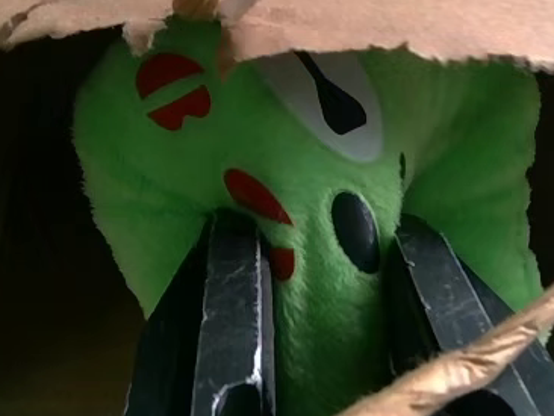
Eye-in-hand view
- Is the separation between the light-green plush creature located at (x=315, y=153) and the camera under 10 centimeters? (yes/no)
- yes
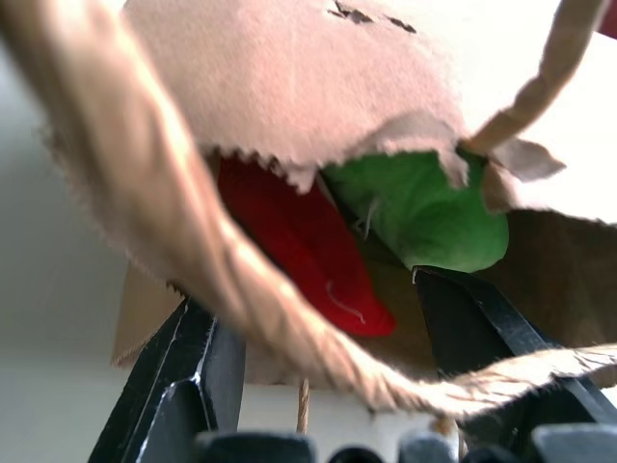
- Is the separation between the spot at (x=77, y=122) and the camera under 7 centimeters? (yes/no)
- yes
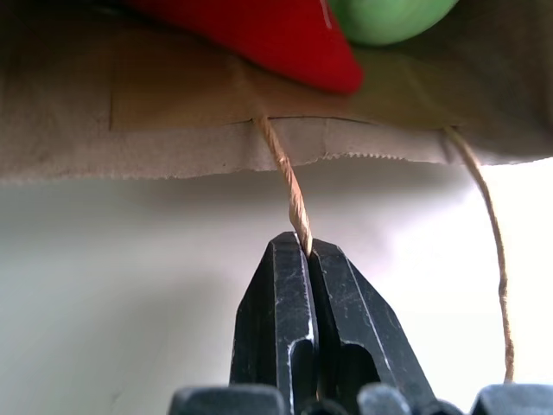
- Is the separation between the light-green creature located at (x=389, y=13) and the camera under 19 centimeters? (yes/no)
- yes
